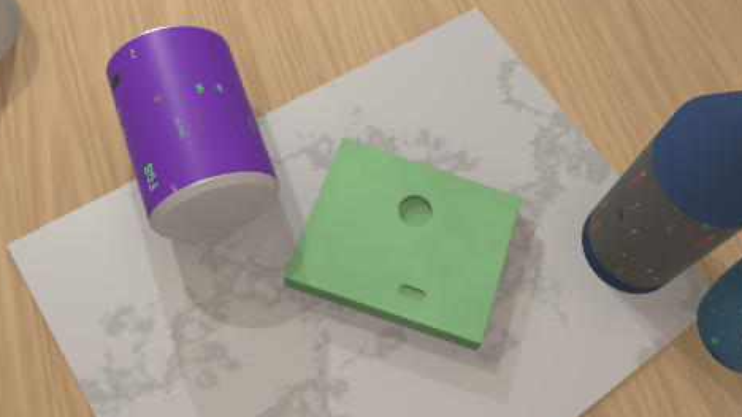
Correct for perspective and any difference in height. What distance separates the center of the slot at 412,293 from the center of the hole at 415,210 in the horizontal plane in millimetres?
53
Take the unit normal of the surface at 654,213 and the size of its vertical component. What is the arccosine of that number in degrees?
90
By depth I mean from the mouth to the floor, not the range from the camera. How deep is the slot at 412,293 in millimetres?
4
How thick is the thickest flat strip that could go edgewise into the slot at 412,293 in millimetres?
7
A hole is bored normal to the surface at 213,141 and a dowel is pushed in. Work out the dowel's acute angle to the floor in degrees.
77
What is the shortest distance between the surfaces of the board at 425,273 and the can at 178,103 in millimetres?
22
